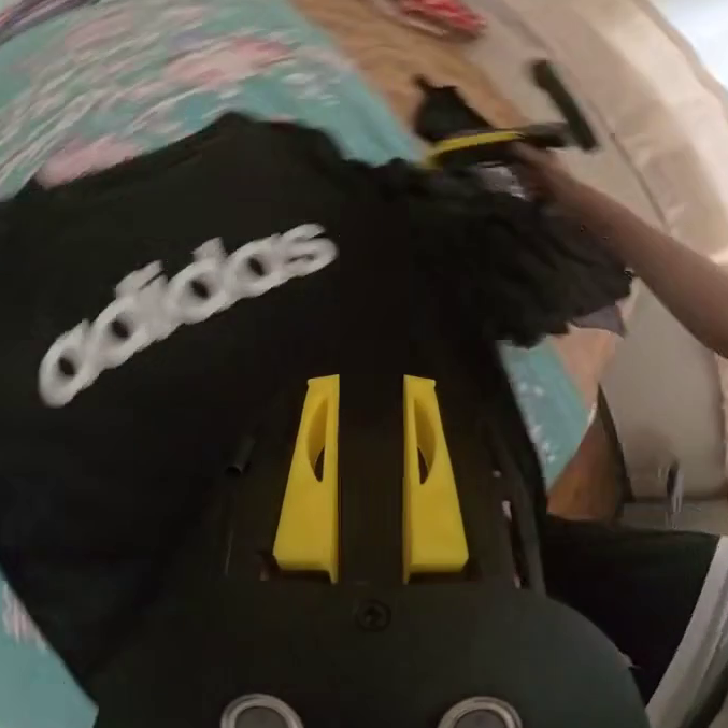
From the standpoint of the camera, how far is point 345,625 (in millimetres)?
41

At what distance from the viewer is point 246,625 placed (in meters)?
0.041

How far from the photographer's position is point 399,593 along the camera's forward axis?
4.6cm

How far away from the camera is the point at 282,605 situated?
0.044m

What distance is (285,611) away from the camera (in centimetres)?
4.3

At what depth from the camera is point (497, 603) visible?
0.139 feet

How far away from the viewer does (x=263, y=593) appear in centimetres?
4.7

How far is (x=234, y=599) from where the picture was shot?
45 millimetres

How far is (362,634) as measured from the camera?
4.0 cm
